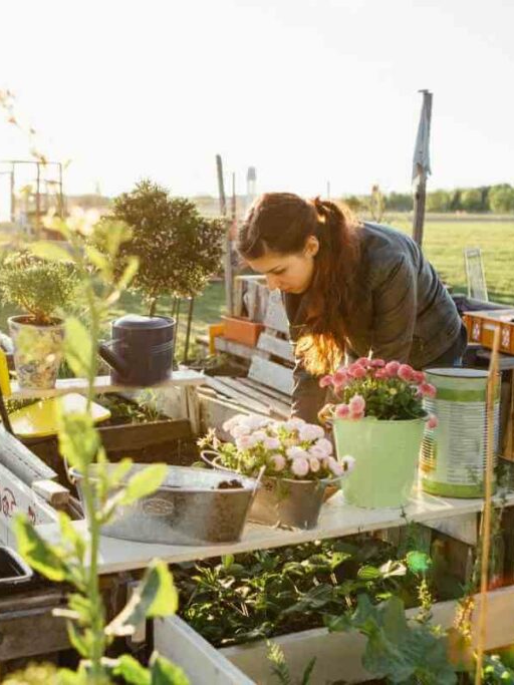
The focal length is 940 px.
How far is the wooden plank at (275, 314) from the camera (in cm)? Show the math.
Opposite edges: (275, 290), (275, 331)
Physical size ≈ 27.7 cm
Size in the image = 331 − 290 = 41 px
Distance = focal length × physical size / size in the image = 940 × 27.7 / 41 = 635.1 cm
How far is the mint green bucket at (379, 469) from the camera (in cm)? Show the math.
Opposite edges: (332, 431), (424, 431)
Physical size ≈ 22.4 cm
Size in the image = 424 − 332 = 92 px
Distance = focal length × physical size / size in the image = 940 × 22.4 / 92 = 228.9 cm
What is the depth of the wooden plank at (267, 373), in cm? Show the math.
Opposite edges: (249, 365), (293, 383)
Physical size ≈ 29.8 cm
Size in the image = √((293 − 249)² + (383 − 365)²) = 48 px
Distance = focal length × physical size / size in the image = 940 × 29.8 / 48 = 583.6 cm
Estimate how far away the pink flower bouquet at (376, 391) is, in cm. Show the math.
Opposite edges: (326, 392), (434, 387)
Physical size ≈ 26.1 cm
Size in the image = √((434 − 326)² + (392 − 387)²) = 108 px
Distance = focal length × physical size / size in the image = 940 × 26.1 / 108 = 227.2 cm
